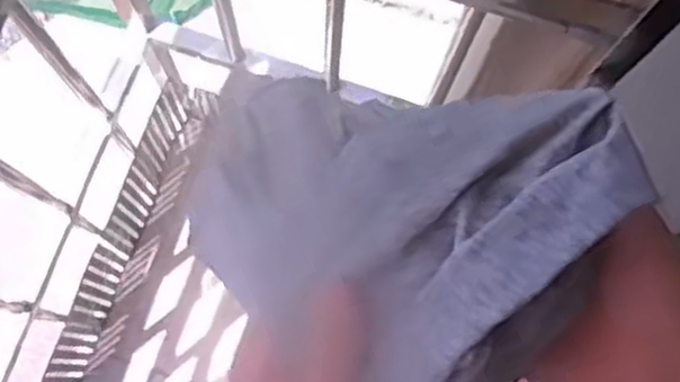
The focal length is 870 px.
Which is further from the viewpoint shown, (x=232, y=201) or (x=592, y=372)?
(x=592, y=372)

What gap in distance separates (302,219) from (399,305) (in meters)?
0.044

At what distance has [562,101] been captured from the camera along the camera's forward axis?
0.301 meters

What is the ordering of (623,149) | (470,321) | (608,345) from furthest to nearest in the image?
(608,345) → (623,149) → (470,321)

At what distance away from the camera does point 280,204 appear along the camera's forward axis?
29.5 cm

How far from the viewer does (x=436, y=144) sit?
0.289 metres

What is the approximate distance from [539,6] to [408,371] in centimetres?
49.2

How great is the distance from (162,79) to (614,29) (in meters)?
0.704

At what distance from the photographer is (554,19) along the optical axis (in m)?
0.704

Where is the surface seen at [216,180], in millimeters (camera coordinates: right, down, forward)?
(-44, -4, 311)

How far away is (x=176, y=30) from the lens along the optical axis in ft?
3.494

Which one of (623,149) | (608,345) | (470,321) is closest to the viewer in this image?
(470,321)

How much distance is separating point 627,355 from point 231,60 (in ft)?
2.530

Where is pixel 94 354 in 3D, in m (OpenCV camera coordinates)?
(-0.378, 0.251, 1.330)

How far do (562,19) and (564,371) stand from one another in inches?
16.04

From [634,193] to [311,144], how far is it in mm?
108

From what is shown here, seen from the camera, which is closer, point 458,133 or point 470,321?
point 470,321

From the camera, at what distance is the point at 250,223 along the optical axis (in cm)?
29.9

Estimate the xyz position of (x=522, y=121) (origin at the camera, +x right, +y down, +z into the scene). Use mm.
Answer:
(62, -24, 296)

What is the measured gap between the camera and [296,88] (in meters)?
0.310

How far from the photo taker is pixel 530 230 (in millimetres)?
277

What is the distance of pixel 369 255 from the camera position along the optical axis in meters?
0.278

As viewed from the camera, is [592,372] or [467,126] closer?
[467,126]
